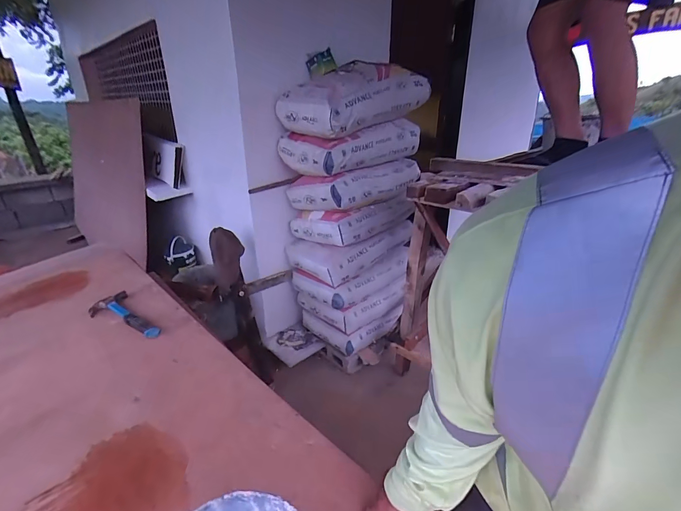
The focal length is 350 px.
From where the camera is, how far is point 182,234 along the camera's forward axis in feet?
6.991

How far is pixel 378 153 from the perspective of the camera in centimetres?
146.6

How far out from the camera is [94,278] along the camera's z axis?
4.410 feet

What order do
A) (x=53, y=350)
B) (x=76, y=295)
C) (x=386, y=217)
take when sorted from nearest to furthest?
(x=53, y=350)
(x=76, y=295)
(x=386, y=217)

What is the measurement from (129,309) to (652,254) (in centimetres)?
132.3

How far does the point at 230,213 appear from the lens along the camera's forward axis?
83.16 inches

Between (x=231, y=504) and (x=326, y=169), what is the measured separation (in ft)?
3.467

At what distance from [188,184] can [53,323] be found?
1053mm

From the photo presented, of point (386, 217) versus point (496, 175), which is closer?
point (496, 175)

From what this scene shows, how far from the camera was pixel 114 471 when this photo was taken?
0.670 meters

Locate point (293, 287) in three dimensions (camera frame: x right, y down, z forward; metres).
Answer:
(-0.243, 0.164, 1.800)

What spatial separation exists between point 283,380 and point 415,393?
636 mm

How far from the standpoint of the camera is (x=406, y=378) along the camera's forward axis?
1685 millimetres

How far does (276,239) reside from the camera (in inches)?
75.70

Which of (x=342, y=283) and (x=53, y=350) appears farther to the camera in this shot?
(x=342, y=283)

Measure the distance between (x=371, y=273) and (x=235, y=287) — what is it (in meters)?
0.619

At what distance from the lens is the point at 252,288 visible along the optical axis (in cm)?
161.7

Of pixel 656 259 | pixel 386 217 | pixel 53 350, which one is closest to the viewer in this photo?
pixel 656 259

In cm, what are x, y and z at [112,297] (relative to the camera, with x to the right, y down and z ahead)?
(-77.2, 14.1, 119.0)

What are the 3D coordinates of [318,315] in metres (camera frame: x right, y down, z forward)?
(-0.110, 0.296, 1.739)

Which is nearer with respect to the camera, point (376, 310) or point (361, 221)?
point (361, 221)

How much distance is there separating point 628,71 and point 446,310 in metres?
1.245

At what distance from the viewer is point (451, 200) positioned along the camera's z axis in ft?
3.581
